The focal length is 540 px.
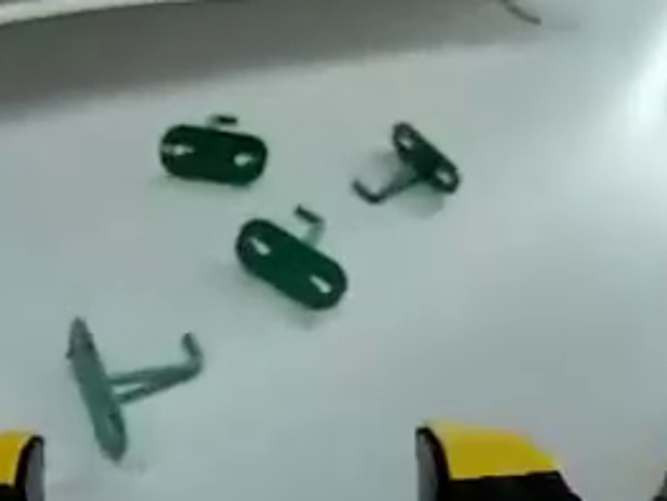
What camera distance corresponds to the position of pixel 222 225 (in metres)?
0.213

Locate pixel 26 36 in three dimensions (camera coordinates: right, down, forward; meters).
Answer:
(-0.160, -0.112, 0.237)

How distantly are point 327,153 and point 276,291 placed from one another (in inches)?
3.41

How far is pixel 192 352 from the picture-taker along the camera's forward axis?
0.580ft

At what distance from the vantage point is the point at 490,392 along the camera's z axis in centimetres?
21.0

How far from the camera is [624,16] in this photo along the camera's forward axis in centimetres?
71.7

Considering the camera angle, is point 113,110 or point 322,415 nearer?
point 322,415

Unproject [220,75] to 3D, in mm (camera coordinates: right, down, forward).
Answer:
(-58, -93, 271)

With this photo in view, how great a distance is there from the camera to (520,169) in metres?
0.315

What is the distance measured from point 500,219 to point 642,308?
109 millimetres

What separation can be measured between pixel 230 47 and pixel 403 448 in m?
0.229

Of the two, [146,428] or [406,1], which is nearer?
[146,428]

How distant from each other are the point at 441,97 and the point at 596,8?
20.43 inches

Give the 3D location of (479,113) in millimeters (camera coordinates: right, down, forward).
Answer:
(98, -86, 338)

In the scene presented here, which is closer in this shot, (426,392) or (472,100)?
(426,392)

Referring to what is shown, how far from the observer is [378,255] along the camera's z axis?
23.3 cm

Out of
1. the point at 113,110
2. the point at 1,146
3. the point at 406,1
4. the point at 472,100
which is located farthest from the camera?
the point at 406,1

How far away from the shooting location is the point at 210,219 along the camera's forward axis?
212 millimetres

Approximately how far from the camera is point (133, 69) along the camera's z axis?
24.9 cm

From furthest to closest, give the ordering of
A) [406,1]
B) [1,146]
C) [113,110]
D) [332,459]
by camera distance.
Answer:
[406,1] → [113,110] → [1,146] → [332,459]

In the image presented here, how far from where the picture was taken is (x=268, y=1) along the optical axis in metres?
0.336

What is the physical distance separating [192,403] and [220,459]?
21mm

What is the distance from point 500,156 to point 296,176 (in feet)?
0.461
